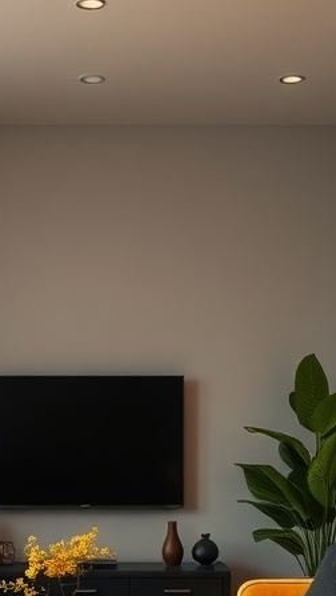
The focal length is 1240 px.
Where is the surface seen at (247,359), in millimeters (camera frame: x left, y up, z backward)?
(-419, -326, -6589)

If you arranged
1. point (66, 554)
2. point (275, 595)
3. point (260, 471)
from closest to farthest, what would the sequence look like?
1. point (66, 554)
2. point (275, 595)
3. point (260, 471)

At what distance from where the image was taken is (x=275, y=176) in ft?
22.0

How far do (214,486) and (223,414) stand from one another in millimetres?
384

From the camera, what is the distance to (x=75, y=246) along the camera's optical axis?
6616 millimetres

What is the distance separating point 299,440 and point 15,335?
159 cm

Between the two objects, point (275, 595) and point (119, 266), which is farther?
point (119, 266)

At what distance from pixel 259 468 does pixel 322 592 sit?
1.53m

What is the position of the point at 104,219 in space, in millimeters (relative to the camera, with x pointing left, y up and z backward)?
(337, 414, -6637)

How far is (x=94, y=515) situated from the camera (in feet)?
21.3

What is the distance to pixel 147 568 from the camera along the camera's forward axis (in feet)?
20.1

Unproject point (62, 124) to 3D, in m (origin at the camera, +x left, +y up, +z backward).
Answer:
(0.56, 0.91, -6.66)

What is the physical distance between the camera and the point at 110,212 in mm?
6642

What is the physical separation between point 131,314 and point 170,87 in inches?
49.6

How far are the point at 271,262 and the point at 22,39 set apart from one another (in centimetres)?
205

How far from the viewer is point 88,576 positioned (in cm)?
601

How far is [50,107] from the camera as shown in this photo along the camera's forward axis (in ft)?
20.6

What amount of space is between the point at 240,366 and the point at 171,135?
128 cm

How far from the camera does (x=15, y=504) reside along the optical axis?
6393mm

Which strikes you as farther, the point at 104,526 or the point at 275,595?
the point at 104,526

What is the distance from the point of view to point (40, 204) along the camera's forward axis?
21.8 ft

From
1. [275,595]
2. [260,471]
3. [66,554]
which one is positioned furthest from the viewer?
[260,471]
